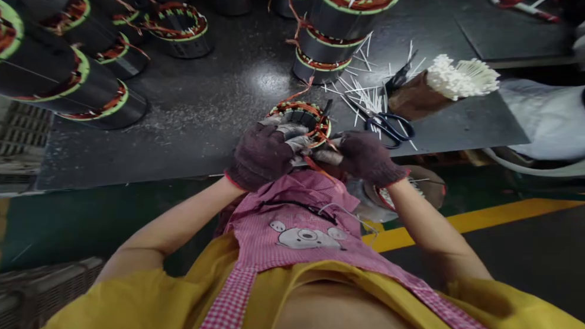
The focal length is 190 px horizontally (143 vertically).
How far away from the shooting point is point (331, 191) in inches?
21.83

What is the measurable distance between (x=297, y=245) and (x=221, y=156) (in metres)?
0.244

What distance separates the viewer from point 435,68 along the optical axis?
0.288 m

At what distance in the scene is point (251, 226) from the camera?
357mm

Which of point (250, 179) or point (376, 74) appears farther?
point (376, 74)

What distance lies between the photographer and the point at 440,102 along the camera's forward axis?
335mm

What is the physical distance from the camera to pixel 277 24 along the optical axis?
416mm

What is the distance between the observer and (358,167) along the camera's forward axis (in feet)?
0.970

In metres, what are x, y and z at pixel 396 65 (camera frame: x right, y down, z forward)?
(0.259, -0.330, 0.439)

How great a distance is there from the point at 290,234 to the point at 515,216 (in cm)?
170.8

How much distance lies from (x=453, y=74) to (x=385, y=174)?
234 mm

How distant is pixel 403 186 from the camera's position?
312 millimetres

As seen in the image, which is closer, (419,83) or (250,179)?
(250,179)

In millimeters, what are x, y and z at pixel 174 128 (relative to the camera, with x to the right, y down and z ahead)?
(-240, -96, 351)

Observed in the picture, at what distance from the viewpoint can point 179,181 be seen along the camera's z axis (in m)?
1.102

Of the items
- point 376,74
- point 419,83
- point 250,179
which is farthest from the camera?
point 376,74

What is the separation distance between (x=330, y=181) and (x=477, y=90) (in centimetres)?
39.8

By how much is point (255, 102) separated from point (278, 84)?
0.083m

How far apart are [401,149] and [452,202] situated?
110.1cm

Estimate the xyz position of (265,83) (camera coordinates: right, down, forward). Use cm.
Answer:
(-6.3, -24.8, 39.3)

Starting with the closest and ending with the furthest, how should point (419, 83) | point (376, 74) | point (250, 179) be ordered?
point (250, 179), point (419, 83), point (376, 74)

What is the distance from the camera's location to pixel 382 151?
11.90 inches
